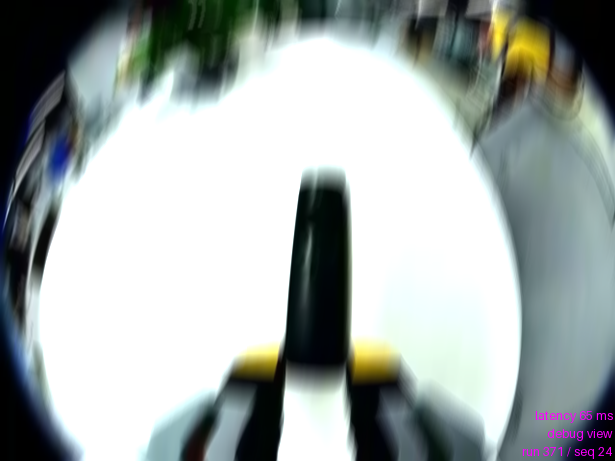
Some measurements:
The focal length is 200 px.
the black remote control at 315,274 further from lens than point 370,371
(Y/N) Y
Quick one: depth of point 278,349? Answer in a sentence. It's about 9.7 cm away.
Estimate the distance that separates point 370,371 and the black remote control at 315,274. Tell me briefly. Approximately 6.6 cm.
